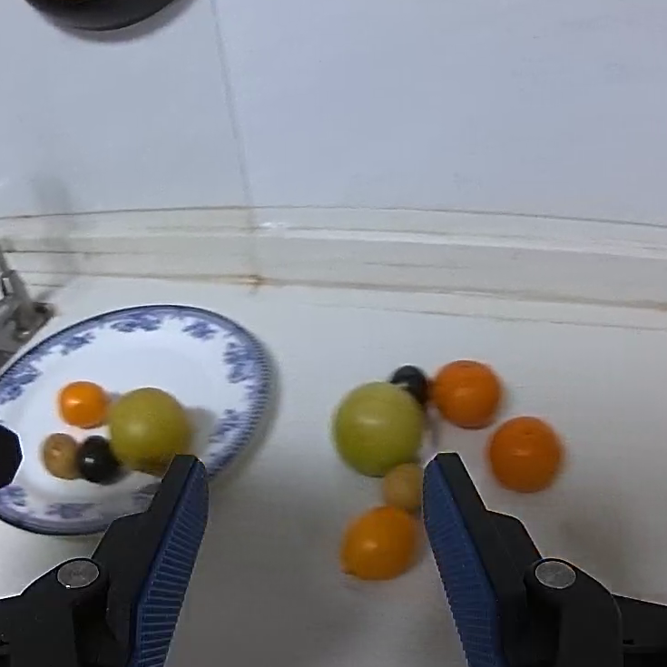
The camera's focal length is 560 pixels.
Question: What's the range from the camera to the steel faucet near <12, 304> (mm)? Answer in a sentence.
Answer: In this image, the depth of the steel faucet near <12, 304> is roughly 468 millimetres.

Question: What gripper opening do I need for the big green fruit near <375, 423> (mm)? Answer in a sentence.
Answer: A gripper closing on the big green fruit near <375, 423> needs an opening of about 48 millimetres.

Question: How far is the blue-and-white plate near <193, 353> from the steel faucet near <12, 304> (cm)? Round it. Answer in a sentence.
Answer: In the real scene, the blue-and-white plate near <193, 353> and the steel faucet near <12, 304> are separated by 21 centimetres, point to point.

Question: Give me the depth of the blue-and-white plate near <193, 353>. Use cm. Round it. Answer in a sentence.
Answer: In camera coordinates, the blue-and-white plate near <193, 353> has a depth of 40 centimetres.

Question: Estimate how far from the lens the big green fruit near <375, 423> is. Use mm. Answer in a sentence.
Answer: From the viewpoint of this photo, the big green fruit near <375, 423> is 278 millimetres away.

